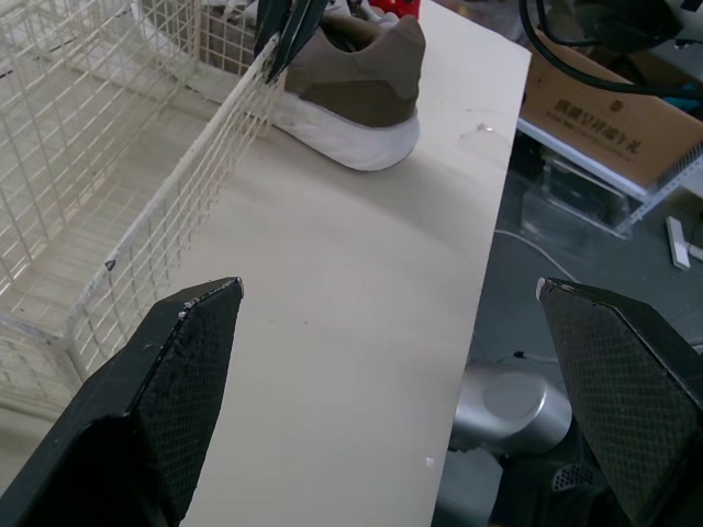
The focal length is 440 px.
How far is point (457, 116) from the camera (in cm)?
47.0
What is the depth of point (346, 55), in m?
0.308
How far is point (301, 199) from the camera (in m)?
0.331
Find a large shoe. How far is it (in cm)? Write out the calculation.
Position in the image: (353, 81)
Edge pixels: (285, 87), (418, 95)
Size in pixels = sqrt((418 - 285)**2 + (95 - 87)**2) = 133 px
Real size ~ 10.3 cm
Depth = focal length * real size / size in pixels = 440 * 10.3 / 133 = 34.1 cm
